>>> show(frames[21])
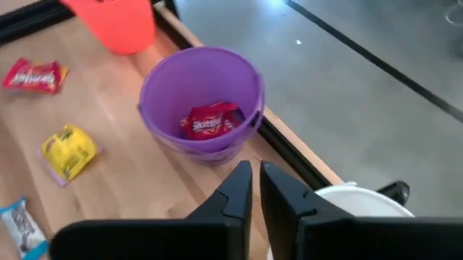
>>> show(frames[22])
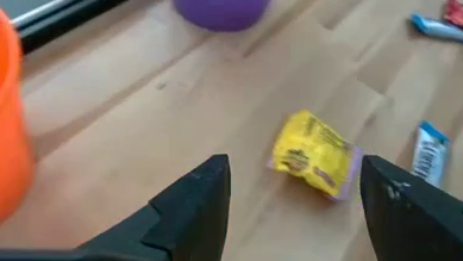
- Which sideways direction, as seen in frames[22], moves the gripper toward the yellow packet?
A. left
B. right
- B. right
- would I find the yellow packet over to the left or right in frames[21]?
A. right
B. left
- B. left
